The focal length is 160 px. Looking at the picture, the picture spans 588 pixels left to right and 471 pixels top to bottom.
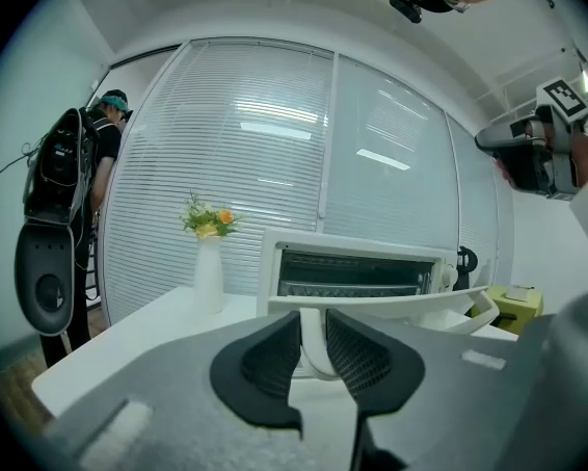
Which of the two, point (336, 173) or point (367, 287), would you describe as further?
point (336, 173)

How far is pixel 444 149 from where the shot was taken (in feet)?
2.58

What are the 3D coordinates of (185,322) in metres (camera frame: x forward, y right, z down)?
(0.357, -0.303, 0.238)

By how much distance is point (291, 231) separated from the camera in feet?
0.71

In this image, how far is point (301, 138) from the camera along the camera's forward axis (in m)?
0.67

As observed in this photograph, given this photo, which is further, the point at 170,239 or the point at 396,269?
the point at 170,239

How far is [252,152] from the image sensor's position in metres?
0.65

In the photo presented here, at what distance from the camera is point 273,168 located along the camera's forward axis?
2.160ft

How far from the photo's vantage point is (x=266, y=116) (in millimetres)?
657

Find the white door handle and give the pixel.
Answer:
(310, 352)

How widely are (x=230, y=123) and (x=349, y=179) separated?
63.2 cm

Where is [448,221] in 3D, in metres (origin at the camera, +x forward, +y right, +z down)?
(0.775, 1.033, -0.096)

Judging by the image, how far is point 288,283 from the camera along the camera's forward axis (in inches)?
9.80

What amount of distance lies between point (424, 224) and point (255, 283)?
3.184 feet

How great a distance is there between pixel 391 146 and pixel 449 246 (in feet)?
2.55

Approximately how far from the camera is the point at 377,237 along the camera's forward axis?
70.1cm

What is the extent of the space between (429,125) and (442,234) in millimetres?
823

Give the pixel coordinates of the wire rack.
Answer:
(354, 284)

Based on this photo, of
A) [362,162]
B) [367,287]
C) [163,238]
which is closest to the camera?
[367,287]
